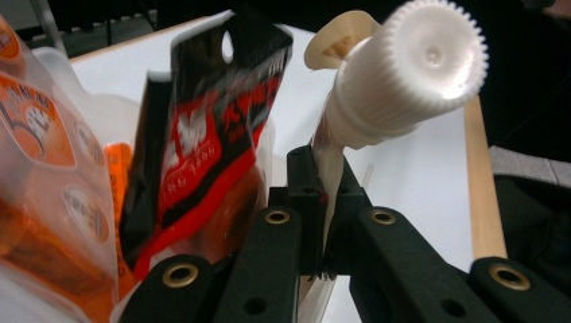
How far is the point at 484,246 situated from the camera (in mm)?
264

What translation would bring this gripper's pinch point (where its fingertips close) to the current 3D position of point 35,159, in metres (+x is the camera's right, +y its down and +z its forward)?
(-0.124, -0.009, 0.019)

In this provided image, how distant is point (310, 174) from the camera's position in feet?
0.303

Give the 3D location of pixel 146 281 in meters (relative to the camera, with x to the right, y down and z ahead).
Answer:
(-0.027, 0.023, 0.056)

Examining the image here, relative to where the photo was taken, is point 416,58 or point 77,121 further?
point 77,121

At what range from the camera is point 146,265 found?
0.290 ft

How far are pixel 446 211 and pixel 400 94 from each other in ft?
0.797

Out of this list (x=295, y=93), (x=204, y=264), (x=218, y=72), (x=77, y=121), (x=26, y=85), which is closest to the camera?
(x=204, y=264)

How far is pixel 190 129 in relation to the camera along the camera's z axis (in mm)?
82

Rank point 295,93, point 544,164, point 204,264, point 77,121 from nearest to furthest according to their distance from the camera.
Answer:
point 204,264 → point 77,121 → point 295,93 → point 544,164

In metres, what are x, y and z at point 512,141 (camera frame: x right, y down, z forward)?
(1.003, -0.089, 1.282)

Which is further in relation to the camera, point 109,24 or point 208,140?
point 109,24

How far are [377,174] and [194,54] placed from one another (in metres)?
0.251

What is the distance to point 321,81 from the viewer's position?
43.9 centimetres

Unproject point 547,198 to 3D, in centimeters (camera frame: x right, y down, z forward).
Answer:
(30.8, 4.3, 34.2)

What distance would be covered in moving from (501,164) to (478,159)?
131.3cm

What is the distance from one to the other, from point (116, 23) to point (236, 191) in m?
2.703

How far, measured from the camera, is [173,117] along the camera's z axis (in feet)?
0.242

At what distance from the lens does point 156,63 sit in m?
0.416

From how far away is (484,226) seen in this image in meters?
0.284

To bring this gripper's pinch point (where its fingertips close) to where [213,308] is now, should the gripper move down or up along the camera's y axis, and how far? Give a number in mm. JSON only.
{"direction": "down", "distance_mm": 21}

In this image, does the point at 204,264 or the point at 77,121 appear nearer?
the point at 204,264

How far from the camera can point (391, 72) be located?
6.1cm

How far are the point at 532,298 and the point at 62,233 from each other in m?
0.160

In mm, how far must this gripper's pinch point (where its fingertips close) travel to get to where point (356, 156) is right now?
207

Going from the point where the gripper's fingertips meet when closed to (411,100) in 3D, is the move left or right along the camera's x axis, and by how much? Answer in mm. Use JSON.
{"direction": "right", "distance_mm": 17}

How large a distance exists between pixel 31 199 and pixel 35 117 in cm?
5.5
